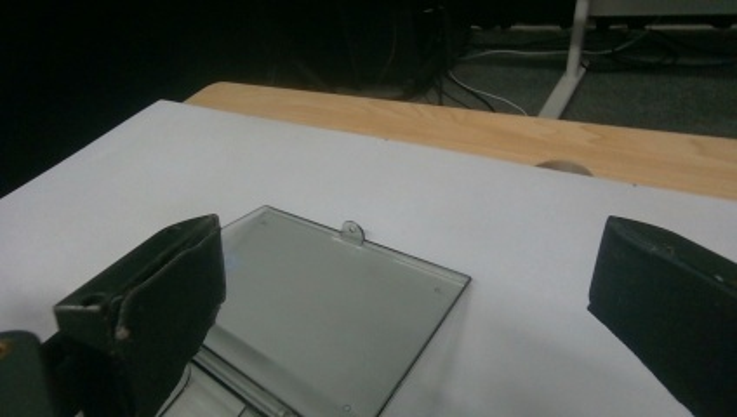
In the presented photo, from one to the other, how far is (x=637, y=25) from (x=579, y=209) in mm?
1858

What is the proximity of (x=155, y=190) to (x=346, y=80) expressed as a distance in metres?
1.208

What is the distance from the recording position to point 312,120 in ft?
1.499

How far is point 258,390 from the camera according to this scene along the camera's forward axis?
0.682 feet

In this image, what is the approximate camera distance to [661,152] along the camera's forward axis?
11.84 inches

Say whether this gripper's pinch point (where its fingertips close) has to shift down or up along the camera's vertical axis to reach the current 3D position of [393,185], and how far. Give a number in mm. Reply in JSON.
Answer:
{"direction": "up", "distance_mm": 25}

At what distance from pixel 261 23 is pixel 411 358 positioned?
1.169 m

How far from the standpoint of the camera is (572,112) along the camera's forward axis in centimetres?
135.7

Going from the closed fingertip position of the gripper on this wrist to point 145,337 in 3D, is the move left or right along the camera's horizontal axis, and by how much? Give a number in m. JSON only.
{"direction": "left", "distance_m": 0.044}

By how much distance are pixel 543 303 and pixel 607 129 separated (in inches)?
8.23

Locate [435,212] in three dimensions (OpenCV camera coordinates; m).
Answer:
(0.049, 0.003, 0.278)

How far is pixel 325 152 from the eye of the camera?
0.365 m

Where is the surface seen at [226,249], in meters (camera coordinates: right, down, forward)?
(-0.110, 0.032, 0.295)

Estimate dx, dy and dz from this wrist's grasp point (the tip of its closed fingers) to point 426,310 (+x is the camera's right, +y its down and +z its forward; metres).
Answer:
(0.026, 0.054, 0.110)

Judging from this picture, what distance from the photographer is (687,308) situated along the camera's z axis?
0.066 meters

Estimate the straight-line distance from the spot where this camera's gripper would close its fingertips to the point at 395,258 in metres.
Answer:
0.146

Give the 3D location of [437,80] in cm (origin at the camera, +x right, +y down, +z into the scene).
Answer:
(31.1, -57.3, 169.8)

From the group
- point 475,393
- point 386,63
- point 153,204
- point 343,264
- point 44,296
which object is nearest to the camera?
point 475,393

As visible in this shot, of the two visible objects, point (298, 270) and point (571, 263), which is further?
point (298, 270)

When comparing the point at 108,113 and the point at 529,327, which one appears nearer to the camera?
the point at 529,327

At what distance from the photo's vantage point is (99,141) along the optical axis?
49.4 centimetres

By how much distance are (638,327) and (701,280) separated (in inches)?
0.67

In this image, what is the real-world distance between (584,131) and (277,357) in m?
0.318

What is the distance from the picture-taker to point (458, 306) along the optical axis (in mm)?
220

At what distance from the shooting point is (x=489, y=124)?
37.8cm

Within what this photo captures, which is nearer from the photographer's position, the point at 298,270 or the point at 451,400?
the point at 451,400

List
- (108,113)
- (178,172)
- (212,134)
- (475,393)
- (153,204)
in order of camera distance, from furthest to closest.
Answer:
(108,113) > (212,134) > (178,172) > (153,204) > (475,393)
